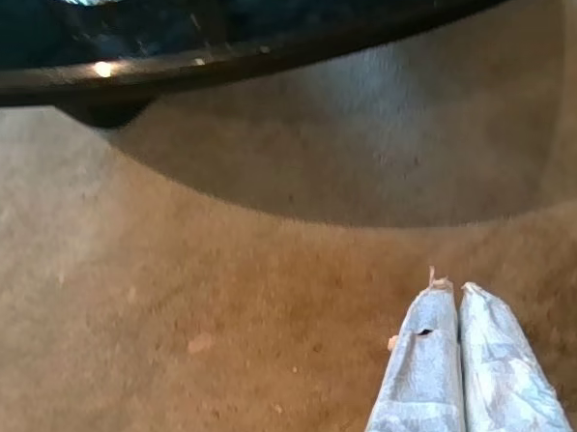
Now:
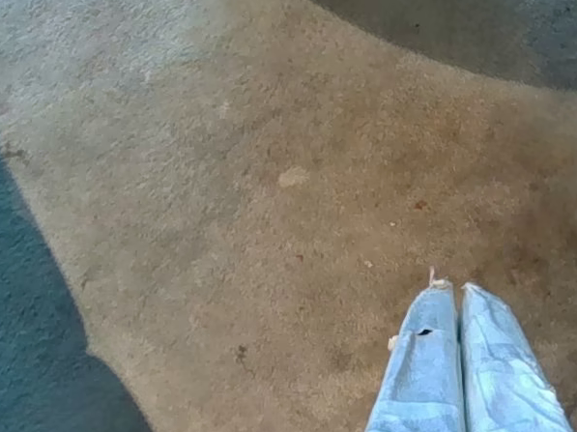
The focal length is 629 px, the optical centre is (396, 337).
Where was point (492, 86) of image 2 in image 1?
[363, 235]
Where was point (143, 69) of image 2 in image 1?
[57, 272]
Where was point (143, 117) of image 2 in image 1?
[60, 314]
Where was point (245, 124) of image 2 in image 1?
[152, 304]
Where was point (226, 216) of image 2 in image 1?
[144, 388]
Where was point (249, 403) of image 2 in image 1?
out of view
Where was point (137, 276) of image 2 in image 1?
out of view
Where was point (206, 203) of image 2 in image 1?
[125, 380]
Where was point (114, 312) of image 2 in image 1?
out of view
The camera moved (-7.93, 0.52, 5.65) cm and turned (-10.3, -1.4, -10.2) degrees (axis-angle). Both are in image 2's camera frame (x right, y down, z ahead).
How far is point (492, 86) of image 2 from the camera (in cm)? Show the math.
In image 1: (363, 235)
Lens distortion: small
Without the rotation = (363, 235) rotated by (10.3, 1.4, 10.2) degrees = (407, 112)
Parallax in x = 407 - 492 = -85 px
Pixels from centre = 407 - 396 = 11 px
Depth = (focal length × move right - pixels from centre × move ahead) / parallax = (629 × (-7.93) - 11 × 5.65) / (-85) = (-4987.97 - 62.15) / (-85) = -5050.12 / (-85) = 59.4 cm
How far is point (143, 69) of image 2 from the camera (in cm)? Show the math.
In image 1: (57, 272)
Lens distortion: small
Without the rotation = (57, 272) rotated by (10.3, 1.4, 10.2) degrees = (90, 96)
Parallax in x = 90 - 143 = -53 px
Pixels from centre = 90 - 396 = -306 px
Depth = (focal length × move right - pixels from centre × move ahead) / parallax = (629 × (-7.93) - (-306) × 5.65) / (-53) = (-4987.97 - (-1728.9)) / (-53) = -3259.07 / (-53) = 61.5 cm
